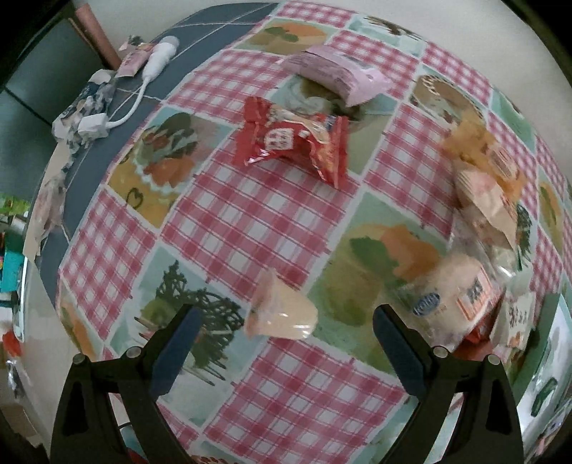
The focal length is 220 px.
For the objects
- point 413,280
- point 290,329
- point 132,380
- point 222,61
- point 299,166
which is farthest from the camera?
point 222,61

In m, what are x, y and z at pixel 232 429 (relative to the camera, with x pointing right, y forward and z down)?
(-0.044, 0.132, 0.155)

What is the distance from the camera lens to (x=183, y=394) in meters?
0.140

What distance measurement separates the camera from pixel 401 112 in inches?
6.83

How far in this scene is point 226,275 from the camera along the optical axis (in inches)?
6.23

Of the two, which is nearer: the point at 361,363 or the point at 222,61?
the point at 361,363

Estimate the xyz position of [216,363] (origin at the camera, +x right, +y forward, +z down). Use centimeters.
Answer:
(-5.3, 14.6, 9.2)

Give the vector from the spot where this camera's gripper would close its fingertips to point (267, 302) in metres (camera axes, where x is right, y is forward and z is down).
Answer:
(-0.009, -0.016, -0.004)

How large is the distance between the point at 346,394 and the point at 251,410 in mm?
76

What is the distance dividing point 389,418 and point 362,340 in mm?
85

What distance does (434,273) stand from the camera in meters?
0.117

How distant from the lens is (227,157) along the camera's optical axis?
0.578ft

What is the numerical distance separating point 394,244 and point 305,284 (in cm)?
7.5

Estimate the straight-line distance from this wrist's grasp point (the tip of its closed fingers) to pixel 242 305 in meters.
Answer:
0.039

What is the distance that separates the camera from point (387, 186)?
0.529ft

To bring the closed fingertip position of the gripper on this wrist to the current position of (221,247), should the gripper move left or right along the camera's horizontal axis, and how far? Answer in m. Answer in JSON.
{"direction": "left", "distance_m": 0.048}

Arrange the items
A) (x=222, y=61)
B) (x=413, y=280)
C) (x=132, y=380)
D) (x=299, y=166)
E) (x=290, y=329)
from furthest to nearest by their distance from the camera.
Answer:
(x=222, y=61), (x=299, y=166), (x=413, y=280), (x=290, y=329), (x=132, y=380)

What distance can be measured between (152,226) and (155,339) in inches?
5.10

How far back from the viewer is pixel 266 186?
0.168m

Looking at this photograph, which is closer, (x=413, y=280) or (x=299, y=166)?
(x=413, y=280)

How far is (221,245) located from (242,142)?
0.078 m

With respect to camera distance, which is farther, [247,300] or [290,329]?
[247,300]

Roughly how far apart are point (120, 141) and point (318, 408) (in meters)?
0.354

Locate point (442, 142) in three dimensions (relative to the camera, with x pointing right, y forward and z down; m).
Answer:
(0.162, 0.165, -0.106)

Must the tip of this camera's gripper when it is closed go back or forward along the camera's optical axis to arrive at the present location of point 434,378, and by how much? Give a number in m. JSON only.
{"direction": "back", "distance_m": 0.078}

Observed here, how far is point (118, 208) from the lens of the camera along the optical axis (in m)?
0.178

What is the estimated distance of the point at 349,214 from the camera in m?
0.159
